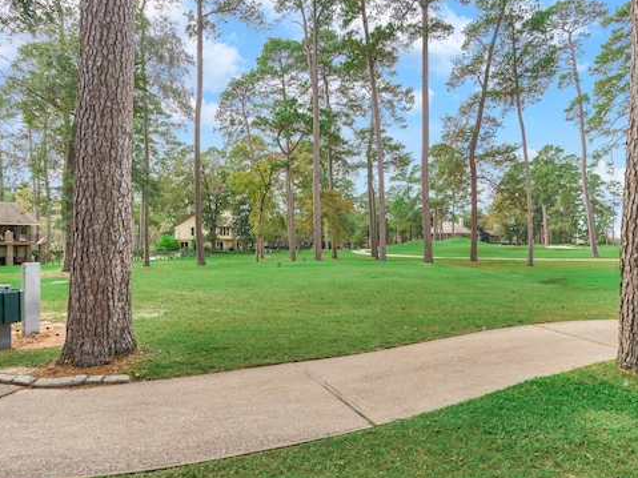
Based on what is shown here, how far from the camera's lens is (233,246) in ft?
195

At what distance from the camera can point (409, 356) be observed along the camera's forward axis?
188 inches

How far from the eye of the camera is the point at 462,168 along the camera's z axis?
2260 centimetres

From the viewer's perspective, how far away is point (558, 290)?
10448 mm

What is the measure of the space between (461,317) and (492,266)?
15.8 meters

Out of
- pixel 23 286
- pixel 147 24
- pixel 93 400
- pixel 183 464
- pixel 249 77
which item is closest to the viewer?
pixel 183 464

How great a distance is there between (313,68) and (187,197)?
1194 inches

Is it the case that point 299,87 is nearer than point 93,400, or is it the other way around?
point 93,400

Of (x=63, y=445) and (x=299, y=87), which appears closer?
(x=63, y=445)

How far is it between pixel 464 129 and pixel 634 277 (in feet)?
68.4

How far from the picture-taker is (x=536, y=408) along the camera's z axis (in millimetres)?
3013

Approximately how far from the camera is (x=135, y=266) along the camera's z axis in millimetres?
22824

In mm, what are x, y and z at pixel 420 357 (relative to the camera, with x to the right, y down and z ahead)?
(1244, 1440, 4690)

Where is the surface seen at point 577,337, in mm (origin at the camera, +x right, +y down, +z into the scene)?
(3715, 1412, 5338)

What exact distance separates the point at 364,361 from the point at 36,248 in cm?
4753

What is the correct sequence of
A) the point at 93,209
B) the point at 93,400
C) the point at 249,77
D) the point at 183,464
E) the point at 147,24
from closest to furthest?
the point at 183,464
the point at 93,400
the point at 93,209
the point at 147,24
the point at 249,77

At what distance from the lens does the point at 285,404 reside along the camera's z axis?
343cm

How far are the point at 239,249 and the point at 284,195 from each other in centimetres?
2033

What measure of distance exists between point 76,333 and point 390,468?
4007 mm

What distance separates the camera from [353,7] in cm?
1988

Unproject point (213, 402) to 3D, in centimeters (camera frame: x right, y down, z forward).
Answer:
(-90, 142, 351)

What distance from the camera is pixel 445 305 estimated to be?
26.0ft

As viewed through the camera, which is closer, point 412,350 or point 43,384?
point 43,384
